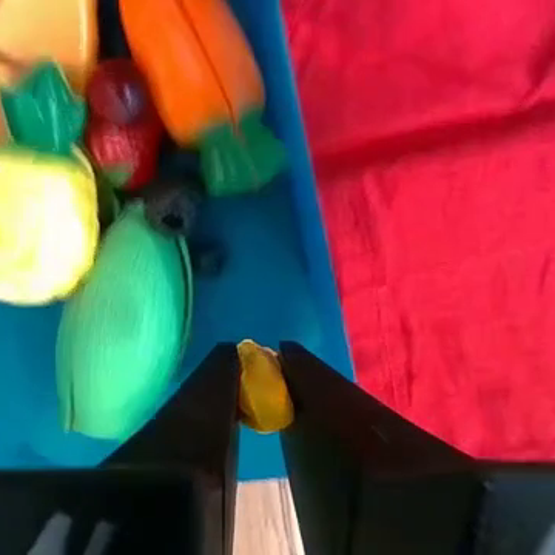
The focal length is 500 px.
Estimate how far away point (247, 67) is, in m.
0.16
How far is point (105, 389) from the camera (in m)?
0.17
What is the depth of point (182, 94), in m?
0.16
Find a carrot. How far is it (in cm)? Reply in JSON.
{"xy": [190, 47], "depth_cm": 15.9}
